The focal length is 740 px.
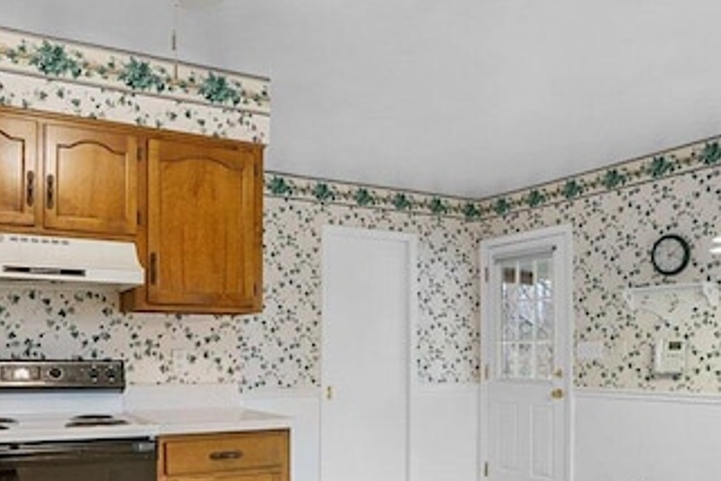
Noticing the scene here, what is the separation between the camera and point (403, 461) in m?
5.57

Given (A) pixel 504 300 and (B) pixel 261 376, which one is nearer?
(B) pixel 261 376

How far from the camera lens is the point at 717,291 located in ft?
14.6

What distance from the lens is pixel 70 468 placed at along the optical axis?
99.0 inches

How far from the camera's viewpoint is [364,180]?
18.4ft

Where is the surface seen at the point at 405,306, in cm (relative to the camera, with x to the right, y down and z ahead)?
(35, 53, 575)

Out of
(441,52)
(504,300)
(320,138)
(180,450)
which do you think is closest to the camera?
(180,450)

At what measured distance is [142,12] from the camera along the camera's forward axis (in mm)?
2994

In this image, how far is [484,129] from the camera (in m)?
4.42

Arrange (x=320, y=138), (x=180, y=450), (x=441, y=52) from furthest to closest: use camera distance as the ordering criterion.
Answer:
(x=320, y=138) > (x=441, y=52) > (x=180, y=450)

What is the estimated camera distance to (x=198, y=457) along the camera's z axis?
2.86 m

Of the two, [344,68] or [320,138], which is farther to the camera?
[320,138]

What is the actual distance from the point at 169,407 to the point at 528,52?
2298 mm

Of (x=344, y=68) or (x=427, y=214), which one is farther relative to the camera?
(x=427, y=214)

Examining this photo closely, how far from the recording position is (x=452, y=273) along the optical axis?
6.07m

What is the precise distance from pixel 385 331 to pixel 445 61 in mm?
2652

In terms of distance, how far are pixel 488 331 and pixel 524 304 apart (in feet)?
1.31

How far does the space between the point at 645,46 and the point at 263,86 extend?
175 cm

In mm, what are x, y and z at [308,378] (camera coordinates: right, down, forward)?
(-376, 1002, 5211)

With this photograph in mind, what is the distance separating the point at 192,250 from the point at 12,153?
32.5 inches

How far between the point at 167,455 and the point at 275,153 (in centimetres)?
256

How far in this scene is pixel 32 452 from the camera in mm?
2455

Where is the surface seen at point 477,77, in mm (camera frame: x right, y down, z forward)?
(548, -758, 3639)
